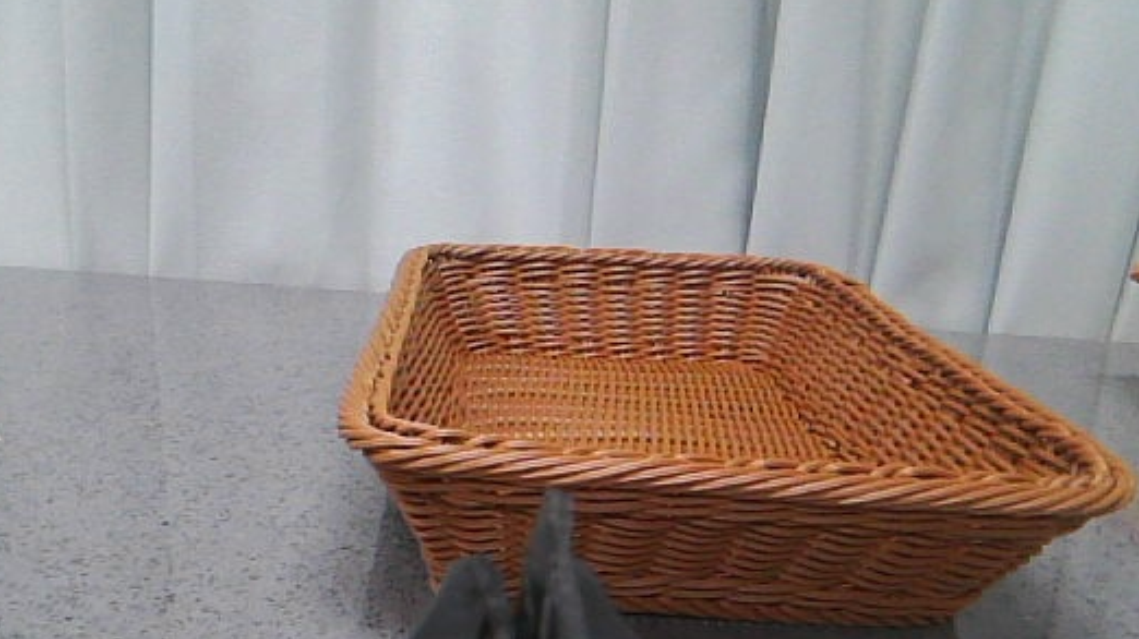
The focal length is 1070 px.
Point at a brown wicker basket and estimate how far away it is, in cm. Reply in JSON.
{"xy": [670, 424], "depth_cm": 51.2}
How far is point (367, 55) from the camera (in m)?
0.742
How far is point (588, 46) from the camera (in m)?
0.733
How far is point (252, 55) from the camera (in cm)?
73.6
